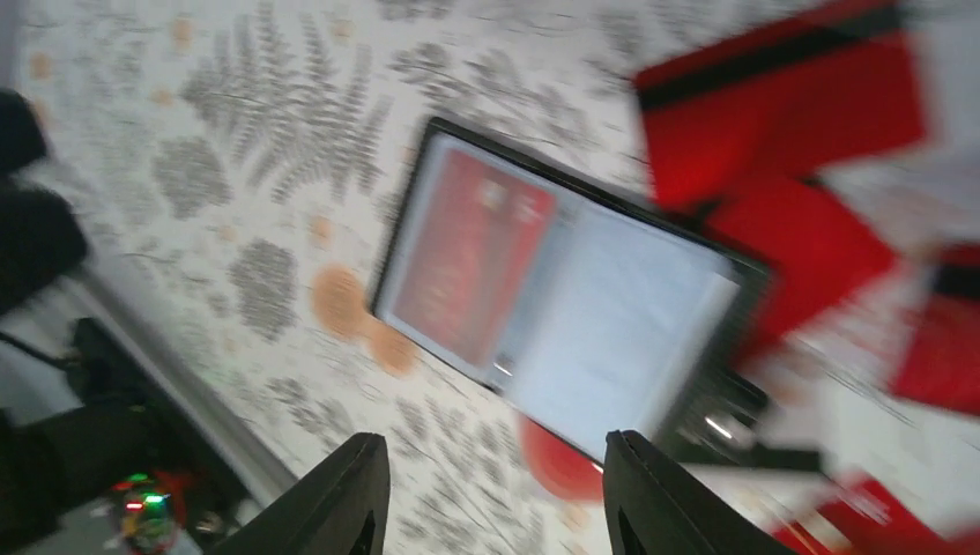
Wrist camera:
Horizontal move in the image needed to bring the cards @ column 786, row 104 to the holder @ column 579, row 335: left.
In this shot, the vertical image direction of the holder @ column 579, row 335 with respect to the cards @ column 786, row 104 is down.
